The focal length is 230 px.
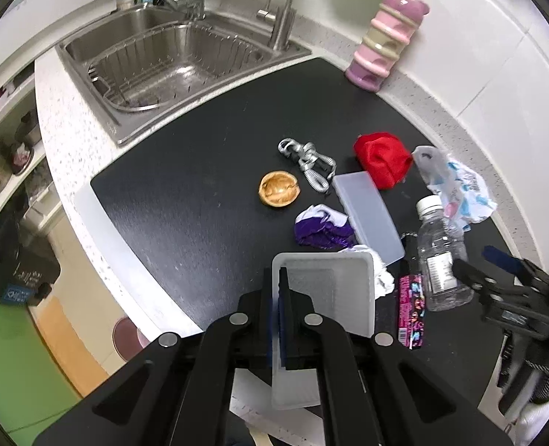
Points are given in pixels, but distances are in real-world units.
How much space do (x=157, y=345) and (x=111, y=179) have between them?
0.201 meters

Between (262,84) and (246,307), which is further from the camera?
(262,84)

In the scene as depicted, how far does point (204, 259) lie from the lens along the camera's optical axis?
183 millimetres

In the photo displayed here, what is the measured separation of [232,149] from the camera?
0.754 feet

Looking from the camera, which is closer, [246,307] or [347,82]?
[246,307]

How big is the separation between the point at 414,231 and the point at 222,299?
0.233 m

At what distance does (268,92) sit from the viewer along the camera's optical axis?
0.918 ft

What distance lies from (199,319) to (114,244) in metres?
0.102

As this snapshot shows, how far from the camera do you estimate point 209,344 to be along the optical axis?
0.064 metres

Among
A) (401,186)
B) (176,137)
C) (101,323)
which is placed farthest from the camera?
(101,323)

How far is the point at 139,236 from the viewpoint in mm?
177

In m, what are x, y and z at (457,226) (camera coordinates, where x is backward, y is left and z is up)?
(-0.220, -0.235, -0.005)

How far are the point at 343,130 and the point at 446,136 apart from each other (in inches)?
10.54

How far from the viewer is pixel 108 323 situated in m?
0.764

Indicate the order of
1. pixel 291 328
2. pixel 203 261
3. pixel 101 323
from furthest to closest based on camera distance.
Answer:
pixel 101 323, pixel 203 261, pixel 291 328

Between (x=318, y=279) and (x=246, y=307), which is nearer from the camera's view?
(x=246, y=307)

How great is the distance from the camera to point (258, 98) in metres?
0.270

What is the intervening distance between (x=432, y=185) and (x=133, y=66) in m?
0.662

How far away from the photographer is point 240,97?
0.265 meters

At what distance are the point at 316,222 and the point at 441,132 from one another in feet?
1.276

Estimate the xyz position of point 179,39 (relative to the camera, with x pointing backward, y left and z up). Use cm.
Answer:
(-38.4, 23.3, 45.0)

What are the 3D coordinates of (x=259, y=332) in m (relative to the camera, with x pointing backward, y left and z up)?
(-0.077, 0.005, -0.041)

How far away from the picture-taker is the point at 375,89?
0.340m
